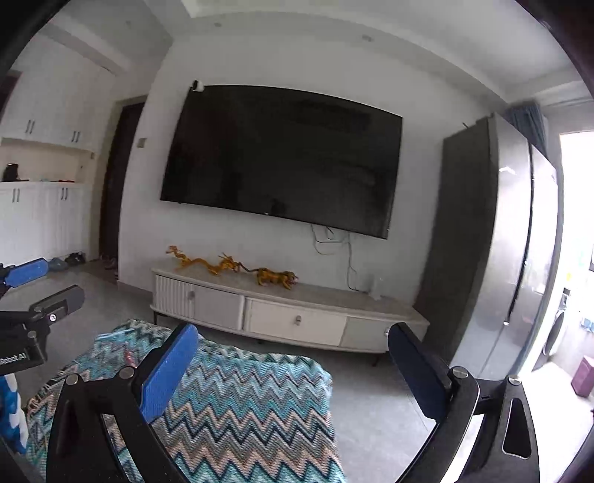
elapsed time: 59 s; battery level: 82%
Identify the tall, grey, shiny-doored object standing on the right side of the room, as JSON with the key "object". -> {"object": "refrigerator"}
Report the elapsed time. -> 59 s
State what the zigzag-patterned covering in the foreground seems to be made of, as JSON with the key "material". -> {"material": "fabric"}
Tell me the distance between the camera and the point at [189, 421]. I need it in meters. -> 0.32m.
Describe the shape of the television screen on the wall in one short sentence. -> The television screen is a wide rectangle.
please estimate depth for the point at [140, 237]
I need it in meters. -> 1.49m.
